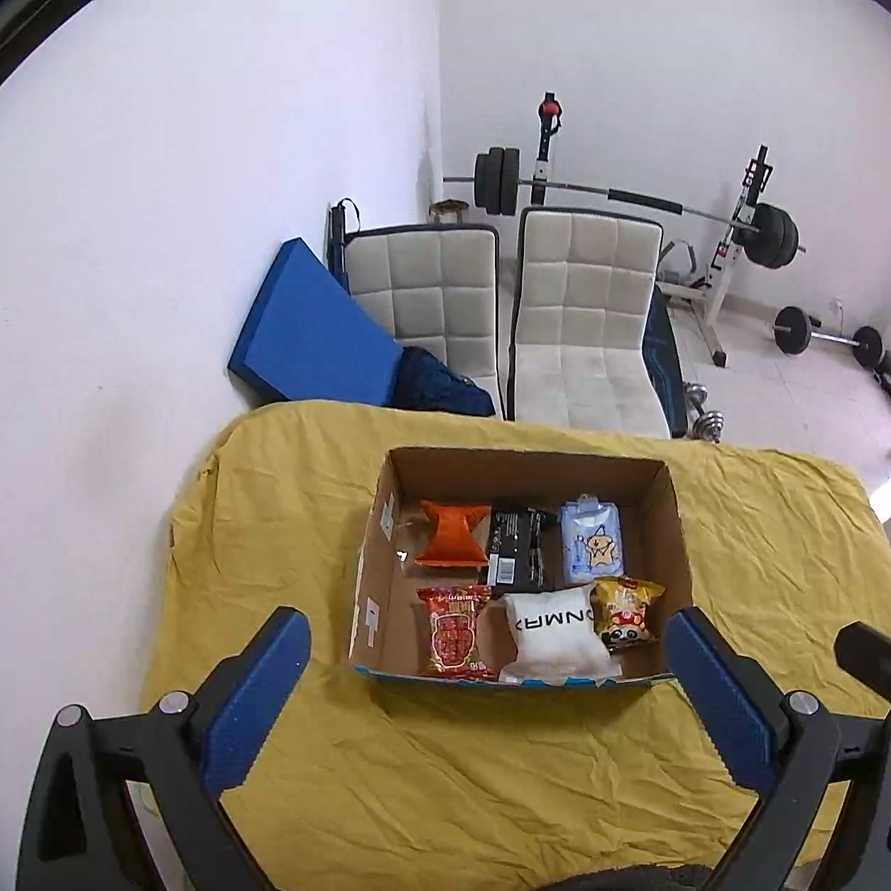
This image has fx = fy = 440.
[INFO] Euclidean distance the blue mat located at (308, 333) to the white pack located at (558, 635): 662 mm
[INFO] the black pack located at (517, 551) or the cardboard box located at (678, 540) farther away: The black pack
[INFO] distance the yellow cloth located at (483, 767) to the orange pack located at (451, 542): 257 mm
